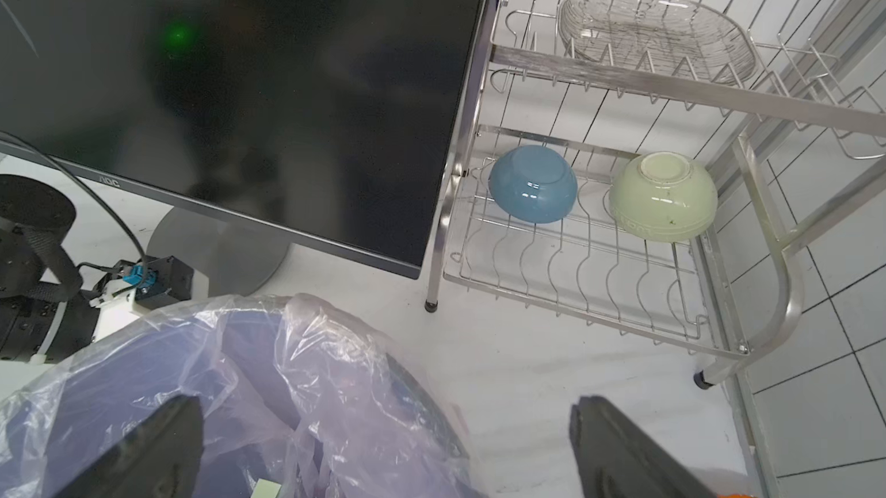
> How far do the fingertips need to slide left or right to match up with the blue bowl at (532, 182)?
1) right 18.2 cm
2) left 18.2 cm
1
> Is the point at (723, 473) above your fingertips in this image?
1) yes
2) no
2
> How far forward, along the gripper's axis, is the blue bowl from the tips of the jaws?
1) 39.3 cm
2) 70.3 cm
1
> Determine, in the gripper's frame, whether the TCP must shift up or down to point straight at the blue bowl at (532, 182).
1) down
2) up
1
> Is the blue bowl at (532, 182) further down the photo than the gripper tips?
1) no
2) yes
1
